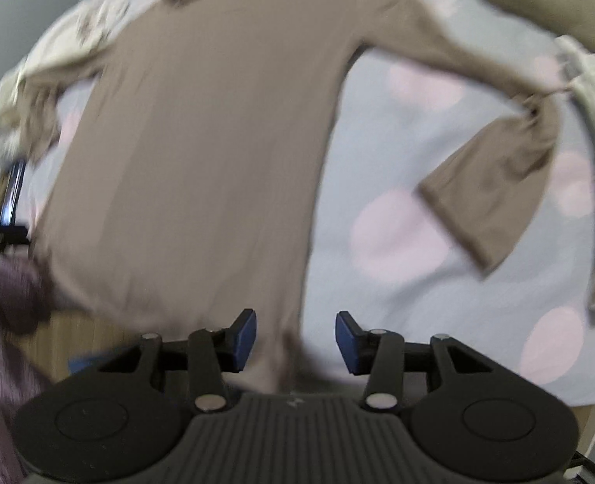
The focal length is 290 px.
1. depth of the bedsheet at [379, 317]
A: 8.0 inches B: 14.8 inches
A: 8.0 inches
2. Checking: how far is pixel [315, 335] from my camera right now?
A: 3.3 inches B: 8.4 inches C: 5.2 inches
B: 8.4 inches
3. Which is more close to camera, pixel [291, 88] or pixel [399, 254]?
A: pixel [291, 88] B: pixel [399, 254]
B: pixel [399, 254]
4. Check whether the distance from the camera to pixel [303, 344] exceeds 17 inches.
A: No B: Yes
A: No
